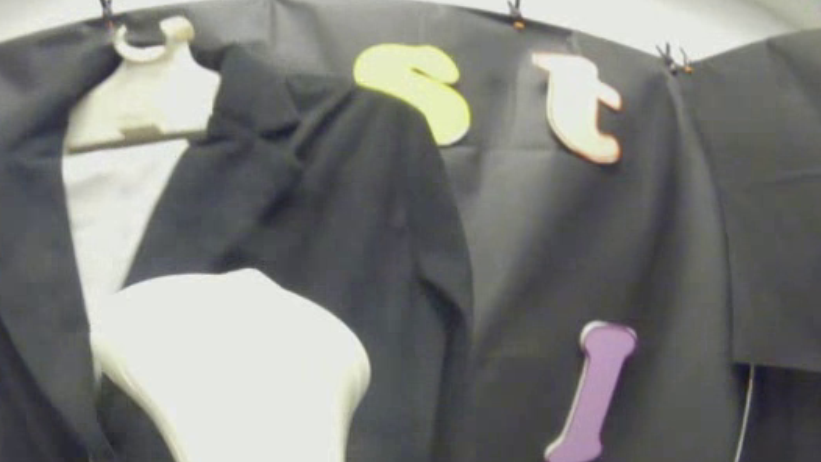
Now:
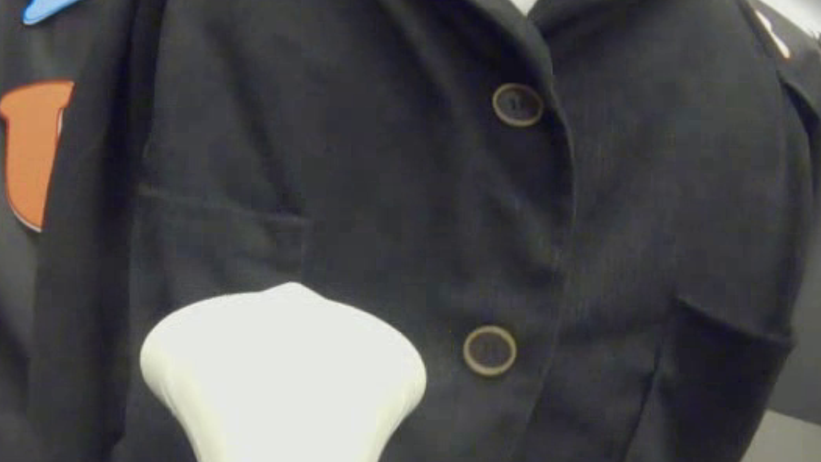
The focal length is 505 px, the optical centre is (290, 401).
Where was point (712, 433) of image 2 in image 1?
out of view
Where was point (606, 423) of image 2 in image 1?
out of view
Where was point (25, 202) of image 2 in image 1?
out of view
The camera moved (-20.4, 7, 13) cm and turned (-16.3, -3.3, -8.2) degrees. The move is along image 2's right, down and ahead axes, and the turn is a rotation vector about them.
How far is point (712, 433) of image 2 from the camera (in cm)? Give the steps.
Match in image 1: out of view, so can't triangulate
Depth ≈ 19.0 cm
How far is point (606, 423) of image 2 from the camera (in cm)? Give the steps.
Match in image 1: out of view, so can't triangulate
Depth ≈ 18.1 cm
